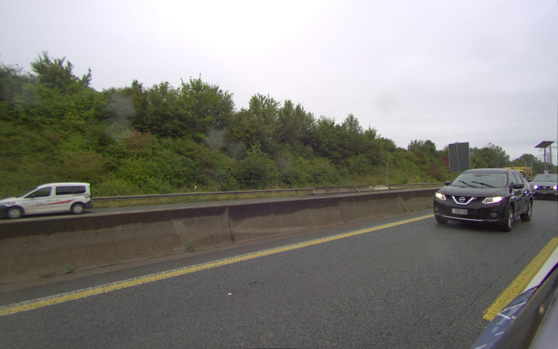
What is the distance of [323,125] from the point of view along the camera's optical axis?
52.1 metres

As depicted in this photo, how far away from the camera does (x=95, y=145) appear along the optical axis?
86.3 feet

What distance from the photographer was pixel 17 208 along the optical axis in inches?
601

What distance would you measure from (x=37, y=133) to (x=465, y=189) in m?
32.9

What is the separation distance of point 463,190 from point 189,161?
25972 millimetres

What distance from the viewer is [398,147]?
70974mm

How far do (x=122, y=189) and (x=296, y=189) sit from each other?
687 inches

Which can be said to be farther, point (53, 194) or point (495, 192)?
point (53, 194)

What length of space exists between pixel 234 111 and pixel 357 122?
82.7ft

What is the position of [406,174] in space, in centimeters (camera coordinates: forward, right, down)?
(6119, 2781, 70)

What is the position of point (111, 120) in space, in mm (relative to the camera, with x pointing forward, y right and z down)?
(29915, -16984, -5019)

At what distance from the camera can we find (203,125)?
39743 millimetres

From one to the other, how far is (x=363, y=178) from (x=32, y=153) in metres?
45.1

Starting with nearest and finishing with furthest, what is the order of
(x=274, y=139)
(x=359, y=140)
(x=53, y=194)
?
(x=53, y=194)
(x=274, y=139)
(x=359, y=140)

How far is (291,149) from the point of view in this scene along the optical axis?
45.4m

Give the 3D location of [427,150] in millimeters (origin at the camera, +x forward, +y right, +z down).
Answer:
(79514, 42070, -5477)

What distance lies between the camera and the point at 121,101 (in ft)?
97.9

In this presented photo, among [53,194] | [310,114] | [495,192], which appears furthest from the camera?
[310,114]

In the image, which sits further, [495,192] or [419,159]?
[419,159]

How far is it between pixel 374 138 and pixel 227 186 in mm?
39322

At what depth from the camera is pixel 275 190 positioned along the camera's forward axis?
101 feet

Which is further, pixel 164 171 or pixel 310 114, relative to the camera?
pixel 310 114

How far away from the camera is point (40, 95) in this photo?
2689 centimetres
